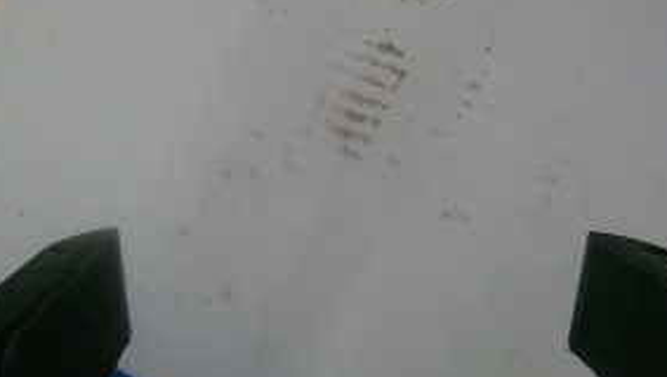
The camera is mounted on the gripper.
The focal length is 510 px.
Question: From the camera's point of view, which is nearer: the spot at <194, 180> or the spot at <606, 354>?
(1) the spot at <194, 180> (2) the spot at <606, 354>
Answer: 2

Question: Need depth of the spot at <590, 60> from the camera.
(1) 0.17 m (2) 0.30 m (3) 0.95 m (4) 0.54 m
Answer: 2

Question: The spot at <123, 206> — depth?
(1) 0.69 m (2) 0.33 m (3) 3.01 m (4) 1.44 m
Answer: 2

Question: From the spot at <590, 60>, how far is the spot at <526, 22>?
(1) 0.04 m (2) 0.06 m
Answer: 1

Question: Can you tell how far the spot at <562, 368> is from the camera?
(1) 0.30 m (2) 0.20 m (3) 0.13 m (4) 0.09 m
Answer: 1

